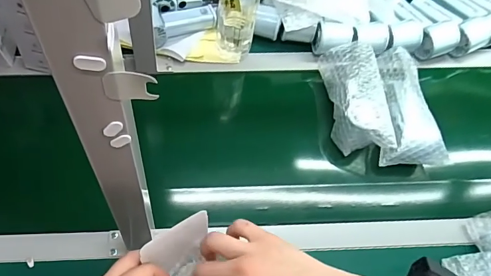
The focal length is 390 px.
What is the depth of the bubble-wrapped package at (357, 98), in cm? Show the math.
Opposite edges: (342, 45), (364, 147)
Physical size ≈ 17.6 cm
Size in the image = sqrt((364 - 342)^2 + (147 - 45)^2) = 104 px
Distance from the camera = focal length * physical size / size in the image = 390 * 17.6 / 104 = 66.0 cm
